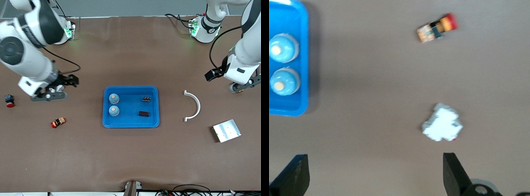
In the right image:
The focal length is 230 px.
The bells located at (281, 47) lie to the gripper's left.
The tool-frame vertical offset from the gripper line to the bells located at (281, 47) comes out to 80 mm up.
In the gripper's forward direction, the gap from the tips to the bells located at (281, 47) measures 333 mm.
